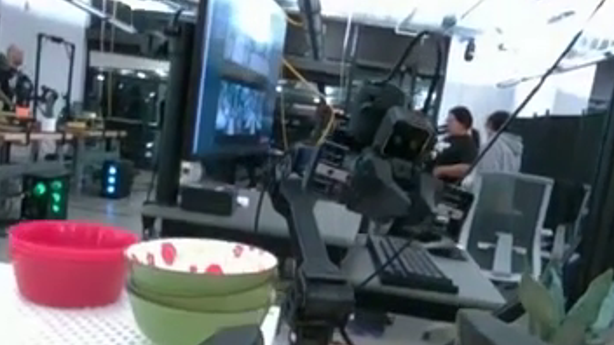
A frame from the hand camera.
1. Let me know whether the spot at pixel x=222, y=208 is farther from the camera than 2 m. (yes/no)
No.
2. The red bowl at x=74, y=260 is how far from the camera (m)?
0.49 m.
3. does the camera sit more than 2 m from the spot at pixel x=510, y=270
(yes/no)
Yes.
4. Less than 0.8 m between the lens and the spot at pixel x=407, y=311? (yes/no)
No.
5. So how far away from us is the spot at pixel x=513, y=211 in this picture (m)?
3.60 m.
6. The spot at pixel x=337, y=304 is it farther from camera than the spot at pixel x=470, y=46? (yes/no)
No.
